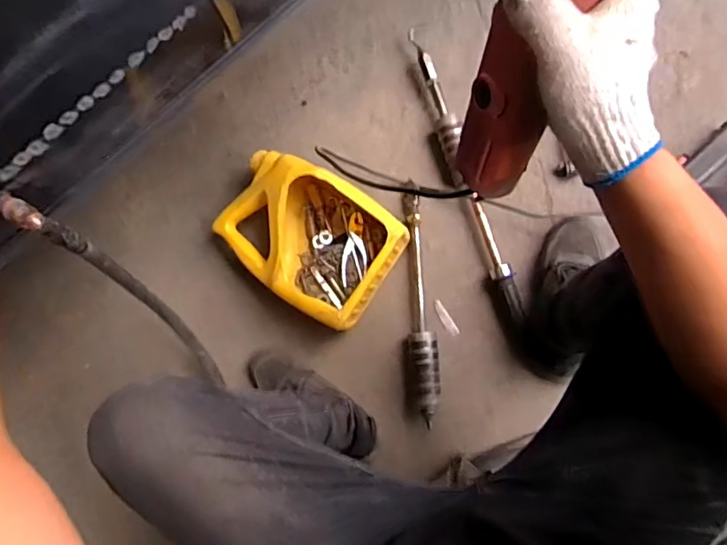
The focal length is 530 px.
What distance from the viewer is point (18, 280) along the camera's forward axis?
953 millimetres

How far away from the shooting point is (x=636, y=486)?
17.73 inches

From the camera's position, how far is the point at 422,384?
2.833 ft

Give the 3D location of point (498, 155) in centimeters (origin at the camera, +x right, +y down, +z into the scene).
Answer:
(9.9, -8.5, 38.5)

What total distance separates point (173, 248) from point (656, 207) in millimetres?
845

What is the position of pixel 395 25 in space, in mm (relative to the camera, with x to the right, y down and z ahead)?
(58, -442, 954)

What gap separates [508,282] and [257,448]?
0.500 m

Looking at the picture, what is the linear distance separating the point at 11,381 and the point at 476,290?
80.5cm

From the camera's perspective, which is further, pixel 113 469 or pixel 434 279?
pixel 434 279

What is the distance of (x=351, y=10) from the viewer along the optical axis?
3.194 feet

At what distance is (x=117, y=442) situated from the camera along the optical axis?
1.569 ft

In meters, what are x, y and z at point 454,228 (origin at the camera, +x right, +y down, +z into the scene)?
(0.154, -0.073, 0.893)

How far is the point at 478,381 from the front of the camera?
87.8 centimetres

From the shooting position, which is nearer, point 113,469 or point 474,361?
point 113,469

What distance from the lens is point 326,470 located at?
1.715 ft

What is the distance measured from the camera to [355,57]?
37.77 inches

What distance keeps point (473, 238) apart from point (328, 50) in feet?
1.413

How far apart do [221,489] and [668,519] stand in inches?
15.27

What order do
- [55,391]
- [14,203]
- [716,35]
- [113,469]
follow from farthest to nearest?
[55,391] → [716,35] → [14,203] → [113,469]

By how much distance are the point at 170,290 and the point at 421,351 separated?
474mm

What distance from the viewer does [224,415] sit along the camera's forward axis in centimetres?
51.9

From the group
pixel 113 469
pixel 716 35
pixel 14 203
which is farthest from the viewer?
pixel 716 35

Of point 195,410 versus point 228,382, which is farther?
point 228,382
